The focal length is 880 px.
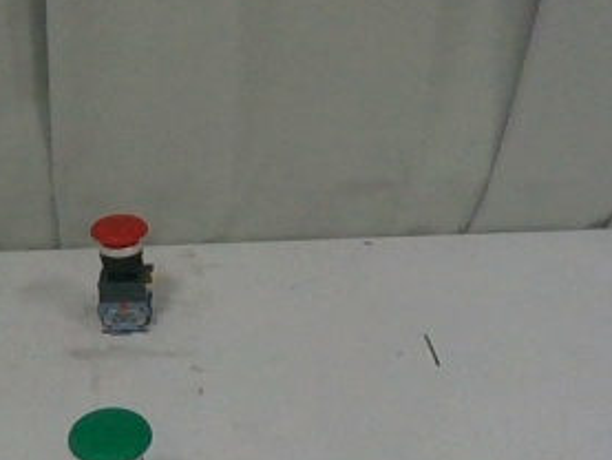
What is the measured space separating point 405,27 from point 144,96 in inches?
7.38

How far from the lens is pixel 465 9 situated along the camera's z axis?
64.0 cm

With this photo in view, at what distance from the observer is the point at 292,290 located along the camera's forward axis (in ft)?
2.143

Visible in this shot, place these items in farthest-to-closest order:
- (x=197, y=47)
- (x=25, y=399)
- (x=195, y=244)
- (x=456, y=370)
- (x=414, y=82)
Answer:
(x=195, y=244) → (x=414, y=82) → (x=197, y=47) → (x=456, y=370) → (x=25, y=399)

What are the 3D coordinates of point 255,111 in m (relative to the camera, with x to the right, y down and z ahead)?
(-0.038, -0.085, 0.651)

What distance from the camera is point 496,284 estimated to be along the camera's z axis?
67.6cm

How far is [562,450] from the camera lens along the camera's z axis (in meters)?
0.512

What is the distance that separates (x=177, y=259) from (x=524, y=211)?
281 mm

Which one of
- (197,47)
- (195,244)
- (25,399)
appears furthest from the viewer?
(195,244)

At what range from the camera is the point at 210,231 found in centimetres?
70.5

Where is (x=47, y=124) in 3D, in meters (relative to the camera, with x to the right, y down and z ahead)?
(-0.189, -0.077, 0.632)

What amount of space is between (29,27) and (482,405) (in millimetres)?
385

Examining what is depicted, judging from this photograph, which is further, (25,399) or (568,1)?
(568,1)

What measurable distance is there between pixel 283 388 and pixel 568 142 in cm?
30.6

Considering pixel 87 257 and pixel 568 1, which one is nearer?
pixel 568 1

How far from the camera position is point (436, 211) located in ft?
2.385

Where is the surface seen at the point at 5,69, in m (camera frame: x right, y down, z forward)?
(-0.209, -0.112, 0.602)

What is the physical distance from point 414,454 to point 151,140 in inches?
11.82

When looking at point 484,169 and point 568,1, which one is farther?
point 484,169

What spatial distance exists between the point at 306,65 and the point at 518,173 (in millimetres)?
194

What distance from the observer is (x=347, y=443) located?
50.4cm

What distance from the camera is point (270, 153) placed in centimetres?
67.2

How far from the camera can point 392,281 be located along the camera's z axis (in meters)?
0.673
